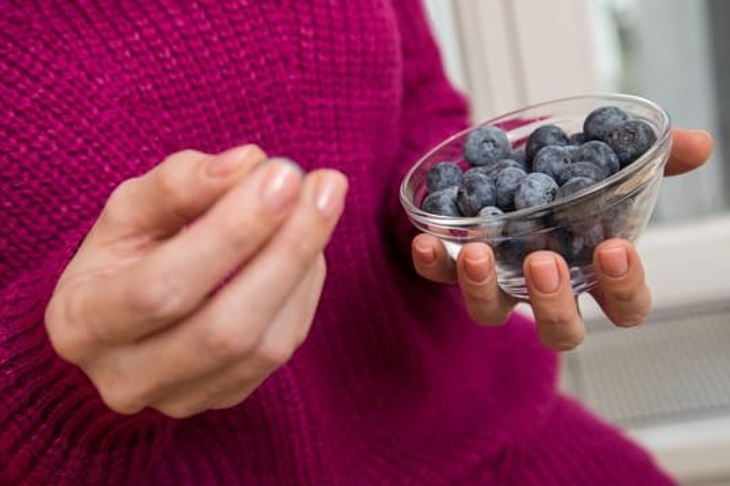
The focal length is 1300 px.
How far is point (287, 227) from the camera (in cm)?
39.4
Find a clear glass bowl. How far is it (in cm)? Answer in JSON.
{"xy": [557, 216], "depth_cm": 46.4}
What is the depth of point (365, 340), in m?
0.635
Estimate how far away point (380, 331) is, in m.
0.637
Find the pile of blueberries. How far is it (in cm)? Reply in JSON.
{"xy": [537, 178], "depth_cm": 47.3}
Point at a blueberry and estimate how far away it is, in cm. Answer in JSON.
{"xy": [630, 139], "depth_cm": 48.9}
